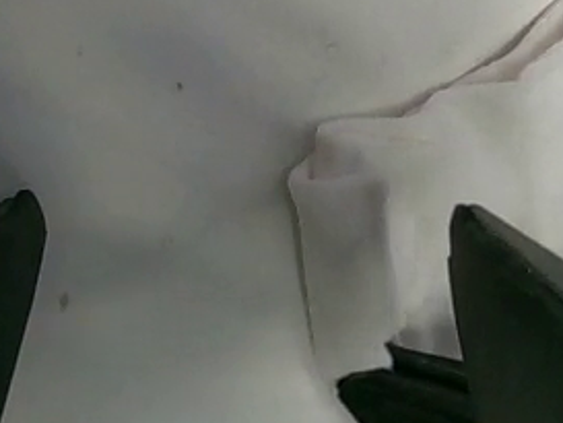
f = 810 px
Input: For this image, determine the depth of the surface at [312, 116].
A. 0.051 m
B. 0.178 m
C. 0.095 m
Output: B
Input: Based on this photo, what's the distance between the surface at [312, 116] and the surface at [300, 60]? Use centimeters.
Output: 1.5 cm
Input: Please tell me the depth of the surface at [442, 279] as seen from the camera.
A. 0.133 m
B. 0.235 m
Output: B
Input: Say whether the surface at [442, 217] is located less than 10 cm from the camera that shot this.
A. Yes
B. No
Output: B
